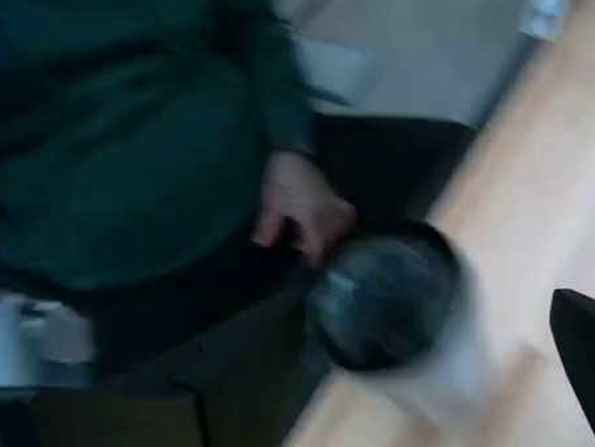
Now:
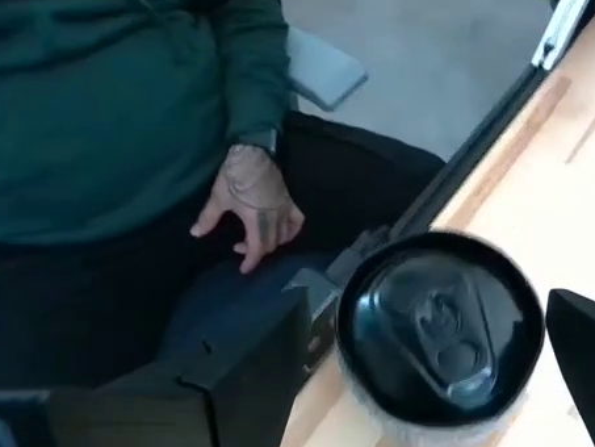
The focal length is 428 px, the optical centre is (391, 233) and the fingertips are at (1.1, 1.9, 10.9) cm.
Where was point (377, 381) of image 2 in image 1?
[349, 357]
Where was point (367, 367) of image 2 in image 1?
[337, 347]
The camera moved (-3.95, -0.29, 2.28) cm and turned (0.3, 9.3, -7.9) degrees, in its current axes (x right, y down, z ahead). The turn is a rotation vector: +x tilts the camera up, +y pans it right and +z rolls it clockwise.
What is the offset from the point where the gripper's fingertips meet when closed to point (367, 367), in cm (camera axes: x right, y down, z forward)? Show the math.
Match in image 1: (337, 347)
Lens distortion: small
Corrected for the turn = (337, 347) rotated by (-0.3, -9.3, 7.9) degrees = (248, 340)
Parallax in x = 248 - 367 = -119 px
Pixels from centre = 248 - 391 = -143 px
Depth = (focal length · move right - pixels from centre · move ahead) / parallax = (428 · (-3.95) - (-143) · 2.28) / (-119) = (-1690.6 - (-326.04)) / (-119) = -1364.56 / (-119) = 11.5 cm
Right of the camera = (x - centre x) · depth / focal length = (367 - 391) · 11.5 / 428 = -0.6 cm
Down from the camera = (y - centre y) · depth / focal length = (367 - 233) · 11.5 / 428 = 3.6 cm
Offset = (right, down, depth) - fingertips = (-0.6, 3.6, 11.5) - (1.1, 1.9, 10.9) = (-1.7, 1.7, 0.6) cm
Would the fingertips close on that exact spot? maybe
